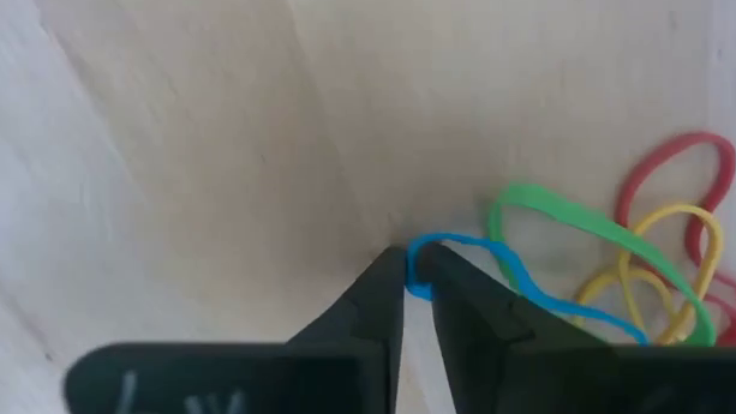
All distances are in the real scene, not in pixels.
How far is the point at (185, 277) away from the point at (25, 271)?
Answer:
3.5 cm
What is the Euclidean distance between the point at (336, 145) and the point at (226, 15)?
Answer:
3.3 cm
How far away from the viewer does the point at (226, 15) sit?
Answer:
7.5 cm
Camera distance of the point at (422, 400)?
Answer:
11.7 cm
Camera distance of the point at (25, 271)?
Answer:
9.0 cm
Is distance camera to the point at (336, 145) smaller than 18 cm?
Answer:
yes
